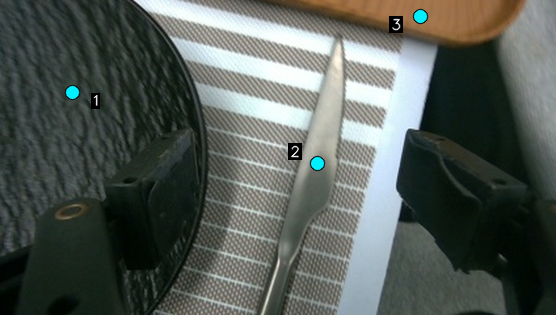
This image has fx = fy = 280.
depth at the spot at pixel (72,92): 150 millimeters.
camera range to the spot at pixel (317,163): 153 millimeters.
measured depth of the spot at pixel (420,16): 157 millimeters.
